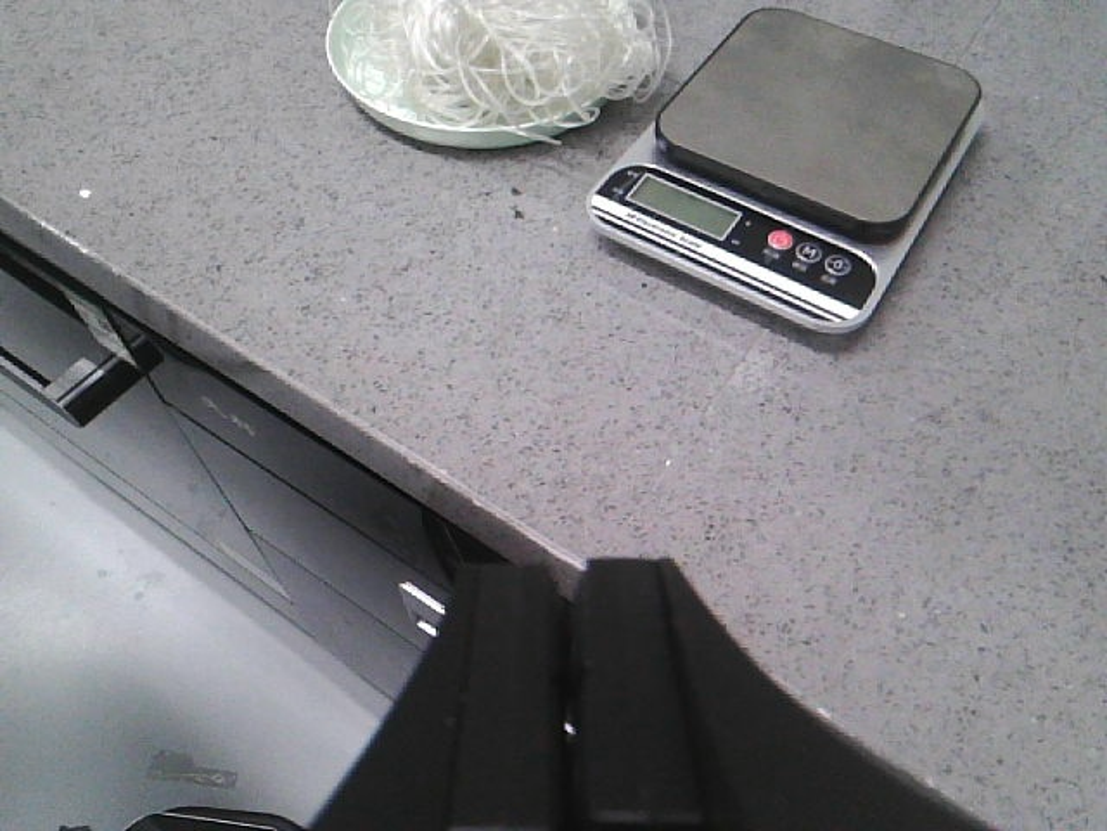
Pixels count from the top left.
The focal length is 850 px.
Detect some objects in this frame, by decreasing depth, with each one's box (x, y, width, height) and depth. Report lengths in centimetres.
- pale green plate: [325, 0, 241, 149], 47.8 cm
- white rice noodle bundle: [348, 0, 323, 135], 43.9 cm
- digital kitchen scale: [588, 9, 393, 323], 41.5 cm

